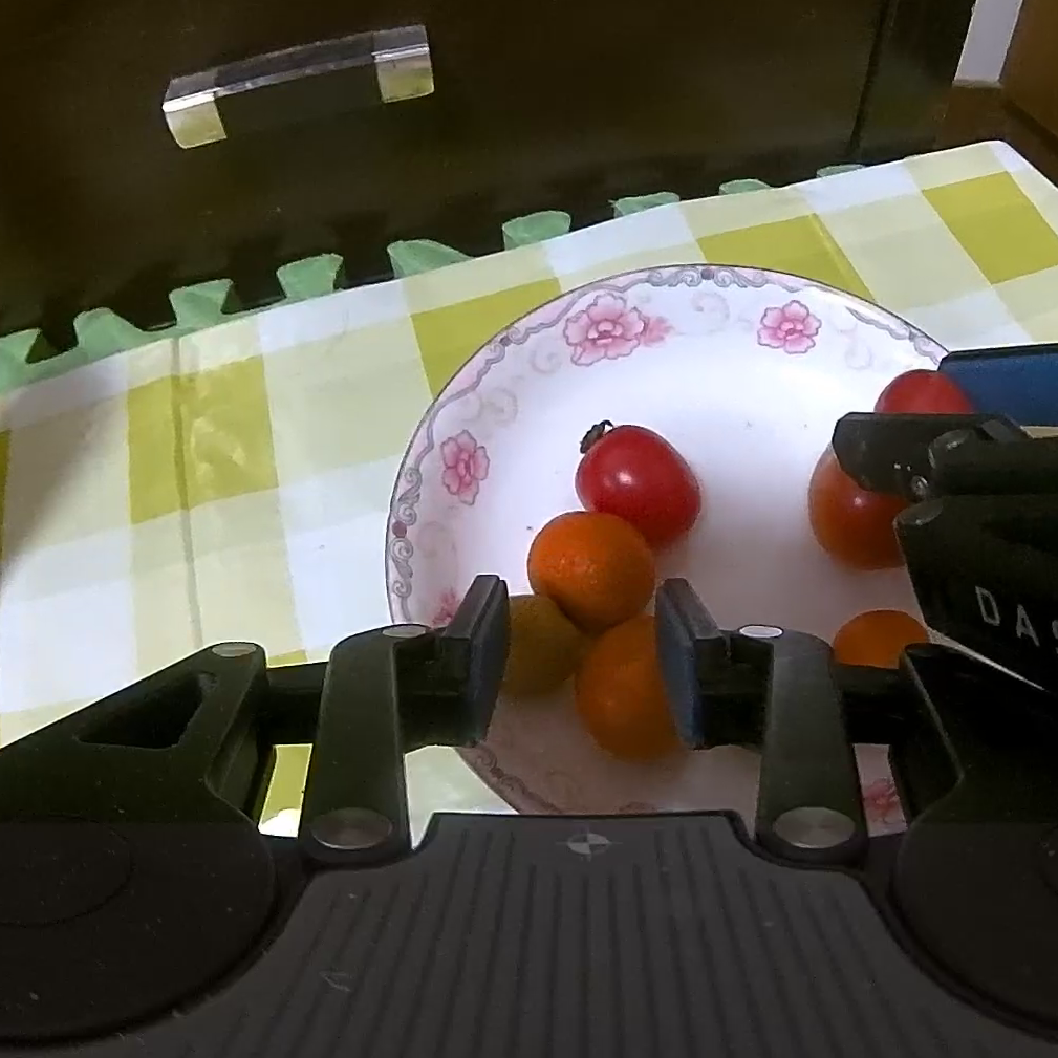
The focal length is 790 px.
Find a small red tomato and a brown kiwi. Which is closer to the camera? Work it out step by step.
Small red tomato: pixel (638, 484), depth ~ 20.7 cm
Brown kiwi: pixel (540, 644), depth ~ 17.9 cm
Comparison: 17.9 < 20.7
Answer: brown kiwi
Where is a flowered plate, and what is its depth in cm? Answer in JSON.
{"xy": [674, 306], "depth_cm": 25.1}
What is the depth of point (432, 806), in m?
0.183
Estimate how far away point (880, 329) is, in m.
0.239
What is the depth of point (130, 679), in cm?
19.7
